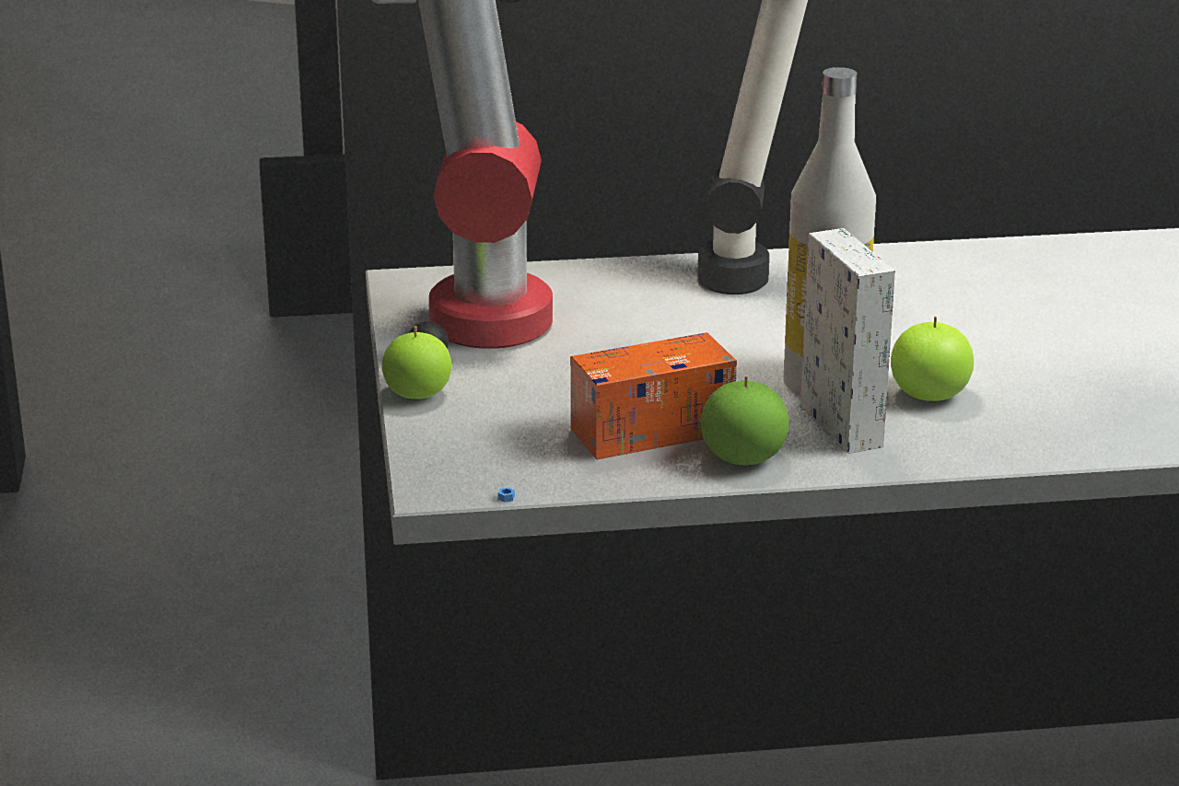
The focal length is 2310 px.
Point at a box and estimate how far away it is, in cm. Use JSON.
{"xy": [646, 393], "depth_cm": 200.9}
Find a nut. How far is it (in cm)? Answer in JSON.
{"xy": [506, 494], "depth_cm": 195.1}
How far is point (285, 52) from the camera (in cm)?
565.3
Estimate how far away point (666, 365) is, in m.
2.019
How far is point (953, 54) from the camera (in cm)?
265.7
